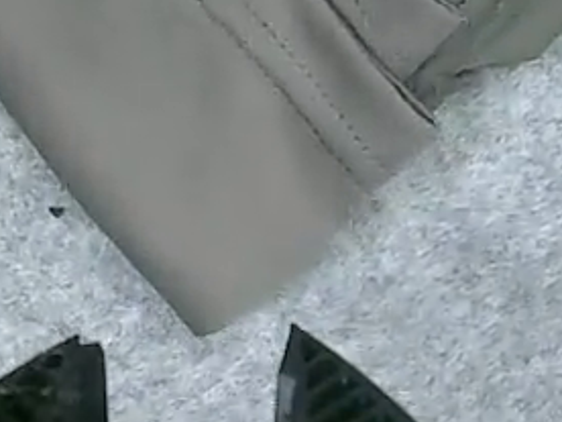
How much farther from the viewer is the surface at (432,237) than the surface at (328,372)?
Answer: Around 9.5 centimeters, I think.
From this vantage point, how far off is the surface at (139,200)?
Answer: Somewhere near 20.6 centimeters.
Tell me the distance from the camera to the surface at (530,296).
Answer: 23.3 centimeters.
what is distance of the surface at (316,219) to the camera
Answer: The surface at (316,219) sits about 21.6 centimeters away.
Tell me how far into the scene the surface at (292,380) sits, measured from the camera.
Answer: About 12.7 centimeters.
How far away from the viewer does the surface at (247,178) sit?
Answer: Roughly 20.9 centimeters.
Not the pixel distance, the real one: how far is the surface at (316,219) from the surface at (292,380)?
Answer: Looks like 9.1 centimeters.
